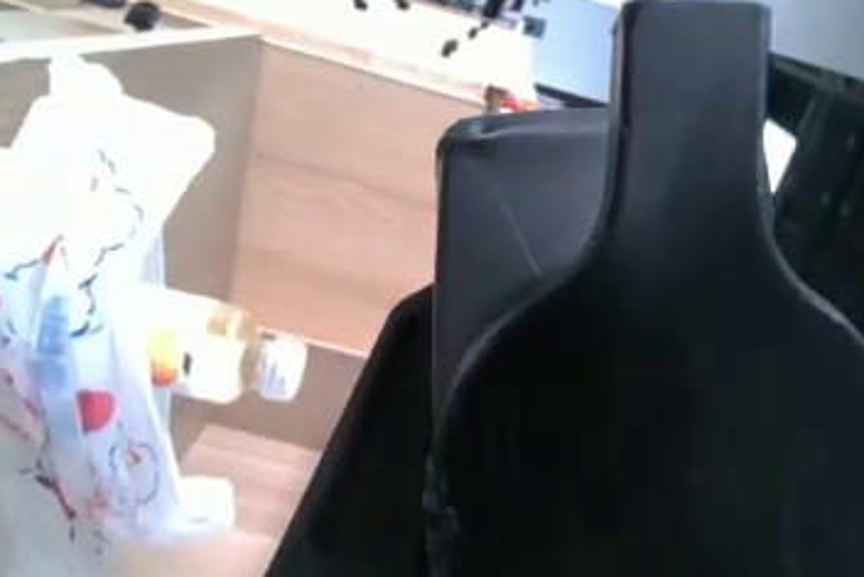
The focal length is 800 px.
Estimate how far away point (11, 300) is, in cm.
38.5
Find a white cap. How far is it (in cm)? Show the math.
Position in the image: (281, 369)
Edges: (277, 398), (285, 337)
Size in the image = √((285 - 277)² + (398 - 337)²) = 62 px
Physical size ≈ 3.8 cm
Distance from the camera = focal length × physical size / size in the image = 800 × 3.8 / 62 = 49.0 cm
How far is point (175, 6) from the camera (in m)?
0.816
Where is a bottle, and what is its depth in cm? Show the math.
Position in the image: (219, 359)
Edges: (206, 398), (229, 305)
Size in the image = √((229 - 206)² + (398 - 305)²) = 96 px
Physical size ≈ 5.8 cm
Distance from the camera = focal length × physical size / size in the image = 800 × 5.8 / 96 = 48.3 cm
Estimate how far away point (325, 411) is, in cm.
94.2
